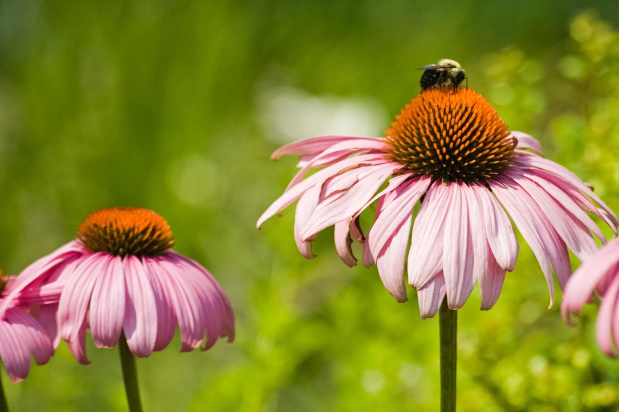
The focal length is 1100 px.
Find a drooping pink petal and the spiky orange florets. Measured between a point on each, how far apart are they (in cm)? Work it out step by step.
Drooping pink petal: pixel (534, 230), depth ≈ 26.5 cm
Spiky orange florets: pixel (451, 136), depth ≈ 29.9 cm
Difference across the image ≈ 2.9 cm
Depth difference = 29.9 - 26.5 = 3.4 cm
Total distance = √(difference across the image² + depth difference²) = √(2.9² + 3.4²) = 4.5 cm
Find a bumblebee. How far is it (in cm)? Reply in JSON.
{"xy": [442, 74], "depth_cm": 33.4}
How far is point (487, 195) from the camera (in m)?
0.276
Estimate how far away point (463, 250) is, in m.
0.259
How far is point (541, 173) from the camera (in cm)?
29.0
